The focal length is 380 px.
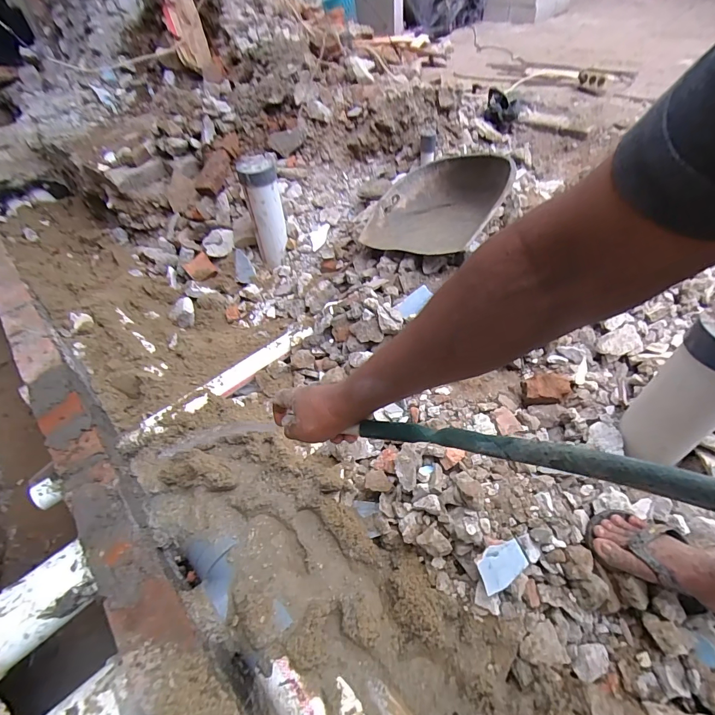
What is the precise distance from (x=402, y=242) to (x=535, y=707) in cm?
100.7

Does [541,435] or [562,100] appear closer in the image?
[541,435]

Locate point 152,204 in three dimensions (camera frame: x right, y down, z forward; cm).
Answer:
(-86.9, -64.7, 161.3)

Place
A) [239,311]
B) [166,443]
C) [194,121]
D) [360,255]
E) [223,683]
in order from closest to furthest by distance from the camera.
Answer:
[223,683] < [166,443] < [360,255] < [239,311] < [194,121]

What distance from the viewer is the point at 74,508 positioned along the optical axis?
0.725 metres

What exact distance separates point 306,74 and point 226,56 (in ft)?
1.849

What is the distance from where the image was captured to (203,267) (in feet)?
4.846

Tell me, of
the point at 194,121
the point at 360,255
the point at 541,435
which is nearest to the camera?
the point at 541,435

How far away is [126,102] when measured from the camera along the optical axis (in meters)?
2.114

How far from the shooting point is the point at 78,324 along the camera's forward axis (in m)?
1.324

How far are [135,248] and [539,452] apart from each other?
182.0 centimetres

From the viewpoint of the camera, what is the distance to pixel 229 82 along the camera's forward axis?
177.2 cm

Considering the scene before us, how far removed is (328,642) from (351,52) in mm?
2033

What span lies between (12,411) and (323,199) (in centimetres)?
145.5

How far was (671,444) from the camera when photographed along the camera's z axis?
0.675m

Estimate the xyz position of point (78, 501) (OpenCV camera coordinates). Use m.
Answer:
(-0.536, 0.277, 0.733)

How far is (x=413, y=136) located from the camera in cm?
145.6

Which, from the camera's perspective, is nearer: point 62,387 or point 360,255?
point 62,387

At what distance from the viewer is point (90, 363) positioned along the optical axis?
4.113 ft

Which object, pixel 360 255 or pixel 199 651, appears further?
pixel 360 255

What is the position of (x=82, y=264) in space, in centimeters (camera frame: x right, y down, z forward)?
(-116.6, -39.3, 161.8)

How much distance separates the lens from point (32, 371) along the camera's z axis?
999 millimetres

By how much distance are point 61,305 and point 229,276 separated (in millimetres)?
608
